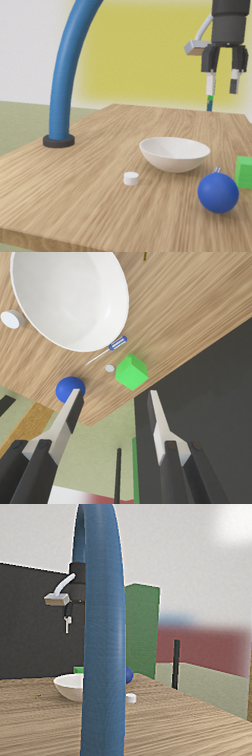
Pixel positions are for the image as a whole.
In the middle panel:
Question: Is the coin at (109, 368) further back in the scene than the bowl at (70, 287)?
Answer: yes

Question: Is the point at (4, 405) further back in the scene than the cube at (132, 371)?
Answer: yes

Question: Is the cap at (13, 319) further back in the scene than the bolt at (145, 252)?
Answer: yes

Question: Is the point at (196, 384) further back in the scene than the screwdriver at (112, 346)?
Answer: yes

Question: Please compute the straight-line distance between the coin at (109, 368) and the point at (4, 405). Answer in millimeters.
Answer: about 1719 mm

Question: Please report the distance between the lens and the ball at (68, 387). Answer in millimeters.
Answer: about 287 mm

